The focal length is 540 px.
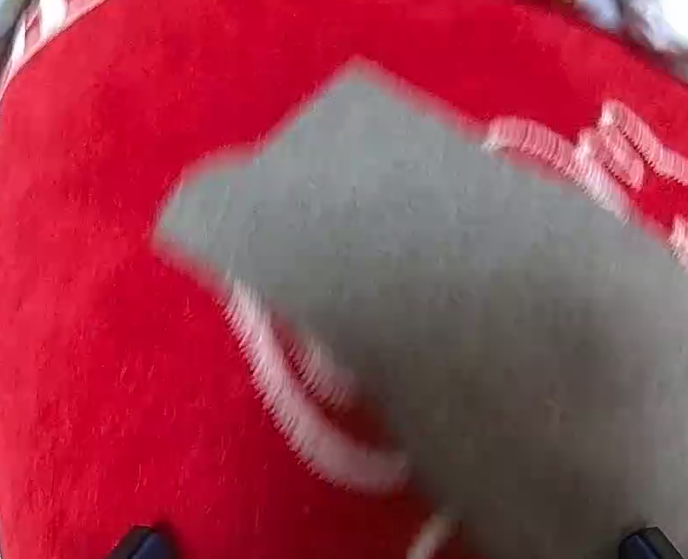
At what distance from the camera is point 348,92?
0.466 ft

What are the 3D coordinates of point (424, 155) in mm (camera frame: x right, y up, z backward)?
(20, 32, -131)

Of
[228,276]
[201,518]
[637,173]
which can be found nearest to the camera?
[201,518]

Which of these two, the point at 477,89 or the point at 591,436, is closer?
the point at 591,436

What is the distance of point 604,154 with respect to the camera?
0.14 meters

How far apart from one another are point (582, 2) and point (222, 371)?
0.21m

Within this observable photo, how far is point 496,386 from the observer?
0.341 ft

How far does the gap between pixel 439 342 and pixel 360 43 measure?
0.10 m

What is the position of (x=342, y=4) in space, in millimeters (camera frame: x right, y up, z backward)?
(-3, 95, -168)

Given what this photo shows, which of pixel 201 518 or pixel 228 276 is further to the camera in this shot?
pixel 228 276

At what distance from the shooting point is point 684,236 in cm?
13.2

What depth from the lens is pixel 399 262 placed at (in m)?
0.11

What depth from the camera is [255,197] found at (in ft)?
0.40

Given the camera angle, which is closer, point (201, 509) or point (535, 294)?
point (201, 509)

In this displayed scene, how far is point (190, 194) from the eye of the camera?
0.400 ft

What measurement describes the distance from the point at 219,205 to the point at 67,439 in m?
0.06

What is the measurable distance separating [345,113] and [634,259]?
0.274ft

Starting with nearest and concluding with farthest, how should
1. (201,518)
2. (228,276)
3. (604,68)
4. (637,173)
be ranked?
(201,518) → (228,276) → (637,173) → (604,68)

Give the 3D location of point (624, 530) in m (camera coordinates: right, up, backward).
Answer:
(0.059, -0.051, -0.093)

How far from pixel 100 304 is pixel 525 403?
9.5cm

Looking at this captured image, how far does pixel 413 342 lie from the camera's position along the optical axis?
0.11 meters

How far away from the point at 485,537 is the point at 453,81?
0.406ft

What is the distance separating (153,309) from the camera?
11.1 centimetres
